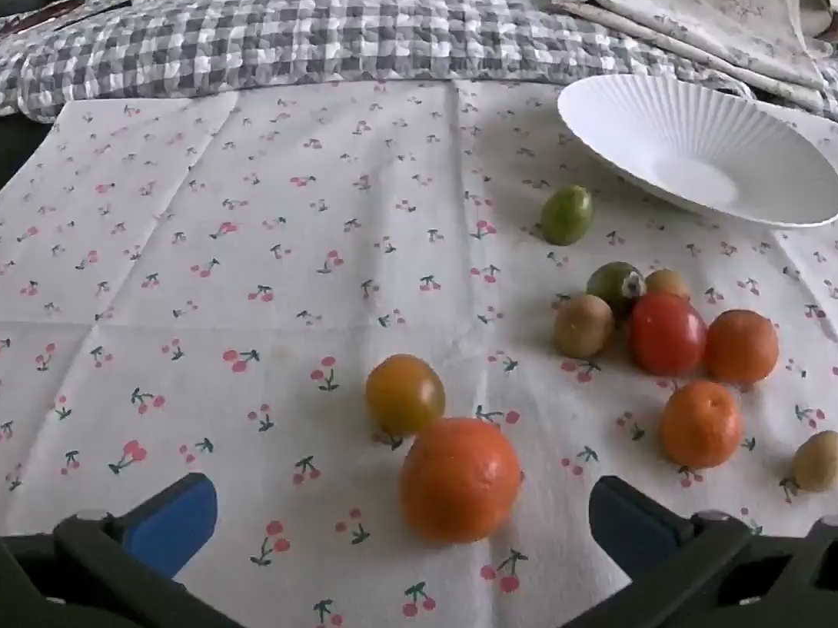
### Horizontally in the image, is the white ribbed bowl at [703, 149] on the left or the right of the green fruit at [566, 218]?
right

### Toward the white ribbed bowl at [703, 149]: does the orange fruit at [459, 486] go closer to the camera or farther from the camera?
farther

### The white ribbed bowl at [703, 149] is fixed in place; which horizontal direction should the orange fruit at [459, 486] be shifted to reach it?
right

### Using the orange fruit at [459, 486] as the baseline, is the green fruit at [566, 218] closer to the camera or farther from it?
farther

